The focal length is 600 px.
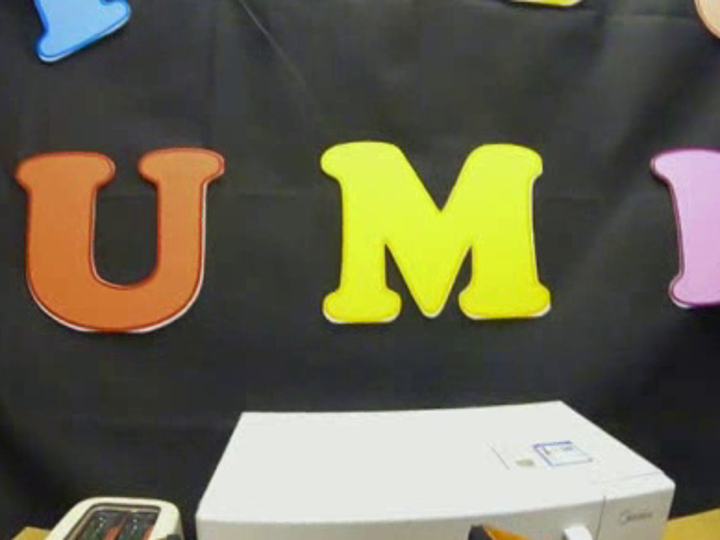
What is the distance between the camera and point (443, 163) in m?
0.811

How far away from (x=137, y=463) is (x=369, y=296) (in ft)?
1.337

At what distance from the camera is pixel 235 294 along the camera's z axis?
76.1 cm

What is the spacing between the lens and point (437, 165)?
0.809m

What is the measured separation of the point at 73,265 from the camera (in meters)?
0.728

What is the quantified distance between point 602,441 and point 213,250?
1.765 ft

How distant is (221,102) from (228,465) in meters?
0.555

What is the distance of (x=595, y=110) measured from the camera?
83.8cm

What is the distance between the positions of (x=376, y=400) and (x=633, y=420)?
1.314 feet

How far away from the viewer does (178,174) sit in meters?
0.760

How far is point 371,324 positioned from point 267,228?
200 mm

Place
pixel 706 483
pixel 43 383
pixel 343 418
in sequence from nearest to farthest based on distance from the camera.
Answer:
pixel 343 418
pixel 43 383
pixel 706 483

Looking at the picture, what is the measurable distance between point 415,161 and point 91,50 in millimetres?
510

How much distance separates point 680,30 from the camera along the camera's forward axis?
84.8 cm

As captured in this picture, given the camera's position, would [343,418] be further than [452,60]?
No

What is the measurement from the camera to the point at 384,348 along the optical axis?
783 millimetres

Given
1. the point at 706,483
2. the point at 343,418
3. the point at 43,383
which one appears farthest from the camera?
the point at 706,483

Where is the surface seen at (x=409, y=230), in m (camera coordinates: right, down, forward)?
(0.068, -0.061, 0.798)

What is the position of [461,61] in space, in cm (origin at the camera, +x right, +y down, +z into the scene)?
(15.4, -35.1, 82.3)

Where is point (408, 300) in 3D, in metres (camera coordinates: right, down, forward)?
(0.065, 0.047, 0.792)

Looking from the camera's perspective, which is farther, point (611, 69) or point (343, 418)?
point (611, 69)

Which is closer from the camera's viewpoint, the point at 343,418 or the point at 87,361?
the point at 343,418

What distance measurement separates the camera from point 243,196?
773 millimetres
